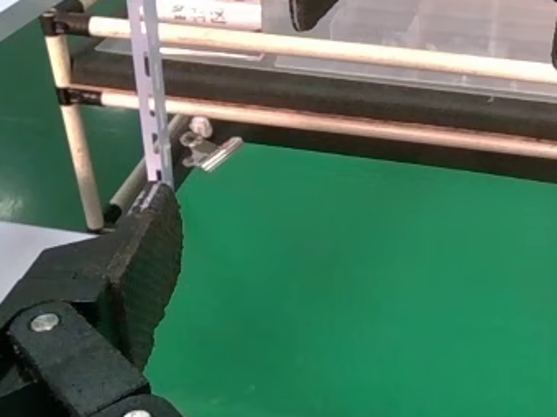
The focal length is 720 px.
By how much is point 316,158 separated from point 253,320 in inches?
10.26

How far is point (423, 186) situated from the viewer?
789 millimetres

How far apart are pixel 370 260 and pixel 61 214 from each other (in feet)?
5.600

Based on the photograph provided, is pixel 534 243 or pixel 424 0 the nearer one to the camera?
pixel 534 243

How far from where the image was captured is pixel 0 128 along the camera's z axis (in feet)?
8.601

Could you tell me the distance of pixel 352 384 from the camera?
0.581 m

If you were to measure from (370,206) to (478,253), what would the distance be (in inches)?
5.08

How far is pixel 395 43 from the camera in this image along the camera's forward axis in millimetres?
1083

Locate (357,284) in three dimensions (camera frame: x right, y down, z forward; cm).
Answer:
(7.6, 7.1, 67.1)

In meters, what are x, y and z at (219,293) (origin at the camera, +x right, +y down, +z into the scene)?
(-0.051, 0.076, 0.668)

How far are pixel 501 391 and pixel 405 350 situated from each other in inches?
3.40

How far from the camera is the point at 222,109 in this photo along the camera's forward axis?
1055 millimetres

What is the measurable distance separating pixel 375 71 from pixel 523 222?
1.318 feet

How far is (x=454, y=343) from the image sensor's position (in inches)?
23.95

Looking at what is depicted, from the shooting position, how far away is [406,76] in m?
1.040

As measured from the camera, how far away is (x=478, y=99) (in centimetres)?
99.0

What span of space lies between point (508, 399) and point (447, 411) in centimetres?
5.2

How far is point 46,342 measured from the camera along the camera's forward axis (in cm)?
10.8

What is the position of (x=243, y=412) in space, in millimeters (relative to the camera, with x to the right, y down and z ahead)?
(-24, 156, 564)

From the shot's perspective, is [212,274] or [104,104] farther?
[104,104]

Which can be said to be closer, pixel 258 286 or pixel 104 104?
pixel 258 286
